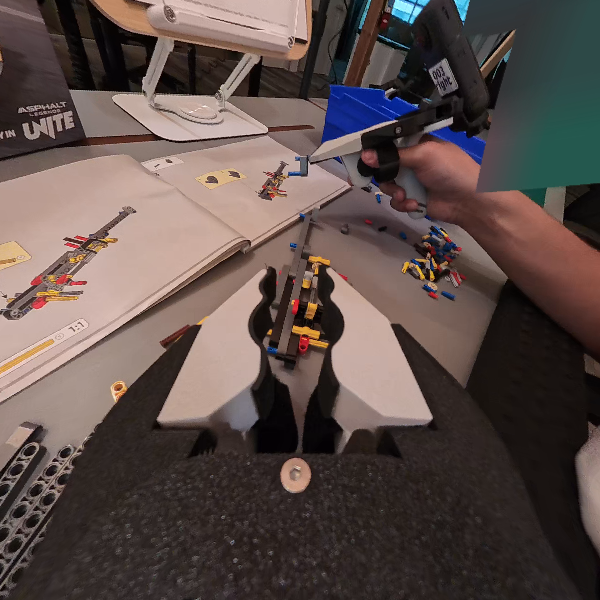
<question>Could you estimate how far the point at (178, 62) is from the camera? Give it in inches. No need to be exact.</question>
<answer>100 in.</answer>
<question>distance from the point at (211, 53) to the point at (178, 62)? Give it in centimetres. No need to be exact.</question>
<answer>93 cm.</answer>
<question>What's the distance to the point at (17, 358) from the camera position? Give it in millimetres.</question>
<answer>156 mm.</answer>
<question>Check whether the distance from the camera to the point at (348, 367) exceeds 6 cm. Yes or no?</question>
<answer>Yes.</answer>
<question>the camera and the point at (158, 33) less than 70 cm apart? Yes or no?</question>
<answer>Yes.</answer>
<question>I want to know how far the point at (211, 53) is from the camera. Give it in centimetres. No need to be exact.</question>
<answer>316 cm.</answer>
